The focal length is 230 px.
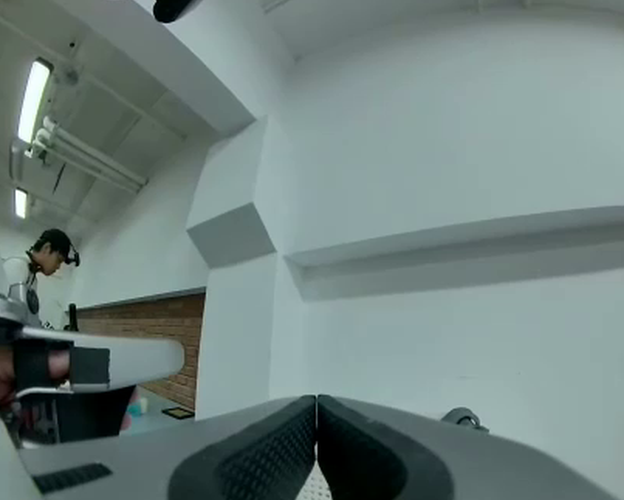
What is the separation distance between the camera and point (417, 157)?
0.746 m

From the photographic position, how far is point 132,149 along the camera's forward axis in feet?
7.135

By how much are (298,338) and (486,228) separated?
73.4 centimetres

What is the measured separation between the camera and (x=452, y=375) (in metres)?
0.574

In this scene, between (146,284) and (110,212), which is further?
(110,212)

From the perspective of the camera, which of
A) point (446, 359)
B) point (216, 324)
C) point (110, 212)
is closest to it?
point (446, 359)

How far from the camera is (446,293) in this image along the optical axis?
0.681 metres

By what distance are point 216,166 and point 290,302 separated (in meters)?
0.710

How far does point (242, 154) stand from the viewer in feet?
3.112

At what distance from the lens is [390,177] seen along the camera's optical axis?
764 mm

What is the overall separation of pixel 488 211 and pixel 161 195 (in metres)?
2.231

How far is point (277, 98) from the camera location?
124.5cm

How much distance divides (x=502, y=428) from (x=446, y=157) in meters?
0.853

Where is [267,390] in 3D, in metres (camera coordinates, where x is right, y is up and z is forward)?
(-0.144, -0.436, 0.642)

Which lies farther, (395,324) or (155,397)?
(155,397)

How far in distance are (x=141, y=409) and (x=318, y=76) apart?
6.544ft

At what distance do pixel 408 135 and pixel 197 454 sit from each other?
3.187 feet

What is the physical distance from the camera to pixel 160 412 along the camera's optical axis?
2.855ft

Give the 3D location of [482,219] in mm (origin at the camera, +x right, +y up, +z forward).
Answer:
(468, 99, 569)

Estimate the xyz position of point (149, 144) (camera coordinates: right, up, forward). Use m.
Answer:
(-1.706, 1.168, 2.167)

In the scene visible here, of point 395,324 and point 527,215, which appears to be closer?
point 527,215

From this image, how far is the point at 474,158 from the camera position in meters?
0.643

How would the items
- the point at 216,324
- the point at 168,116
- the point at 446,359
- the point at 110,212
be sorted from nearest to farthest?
the point at 446,359
the point at 216,324
the point at 168,116
the point at 110,212
